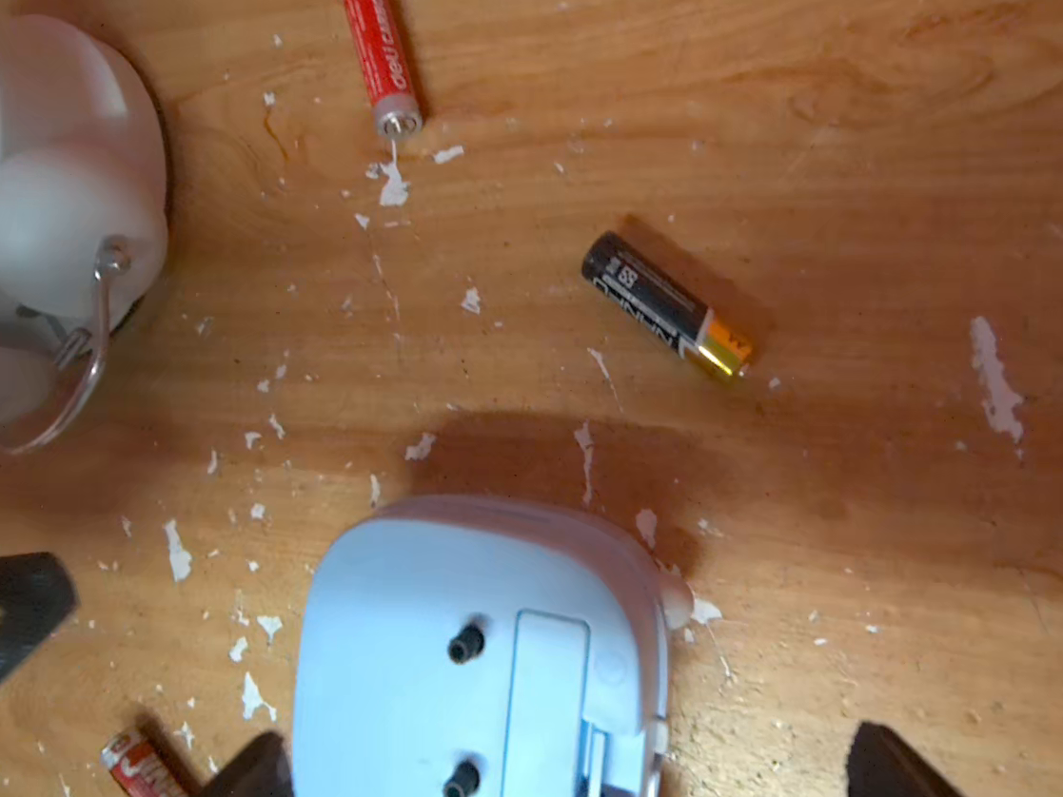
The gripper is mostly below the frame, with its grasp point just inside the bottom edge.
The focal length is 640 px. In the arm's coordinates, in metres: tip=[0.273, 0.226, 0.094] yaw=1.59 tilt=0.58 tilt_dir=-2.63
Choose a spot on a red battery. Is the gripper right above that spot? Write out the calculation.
Red battery: at (380, 50)
Going straight down, the gripper lands at: (641, 663)
Offset right in the image ~ -0.082 m
Offset up in the image ~ 0.150 m
Image right, in the arm's axes = (cos(yaw), sin(yaw)) = (cos(1.59), sin(1.59)) = (-0.019, 1.000)
Image up, in the arm's axes = (-sin(yaw), cos(yaw)) = (-1.000, -0.019)
Move = offset right * image right + offset up * image up = -0.082 * (-0.019, 1.000) + 0.150 * (-1.000, -0.019) = (-0.148, -0.085) m
New position = tip + move = (0.273, 0.226) + (-0.148, -0.085) = (0.125, 0.141) m
Length of the move = sqrt((-0.148)**2 + (-0.085)**2) = 0.171 m
Lined up (within 0.02 m)? 0.171 >= 0.02, so no
